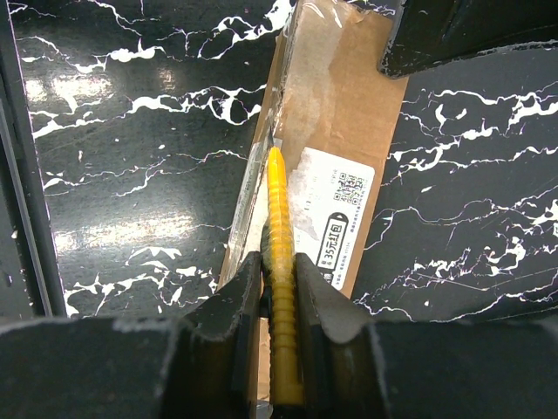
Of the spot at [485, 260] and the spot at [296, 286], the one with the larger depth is the spot at [485, 260].
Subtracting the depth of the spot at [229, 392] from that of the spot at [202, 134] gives 186 mm.
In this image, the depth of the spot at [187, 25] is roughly 235 mm.
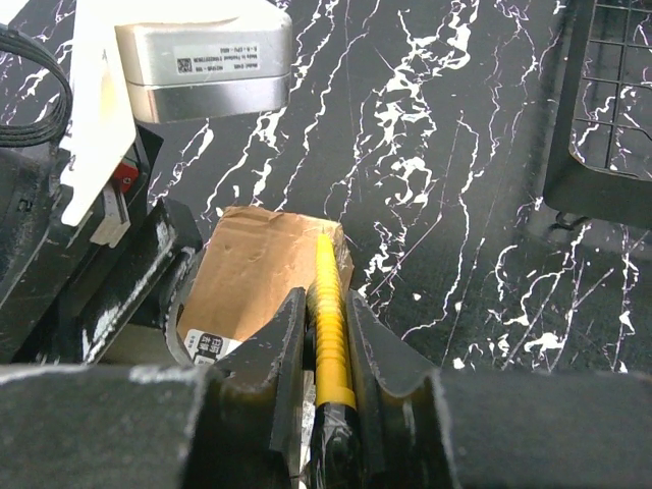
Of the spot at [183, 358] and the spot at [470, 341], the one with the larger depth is the spot at [470, 341].
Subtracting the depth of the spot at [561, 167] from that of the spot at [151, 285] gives -111 mm.
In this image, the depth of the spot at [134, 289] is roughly 112 mm.
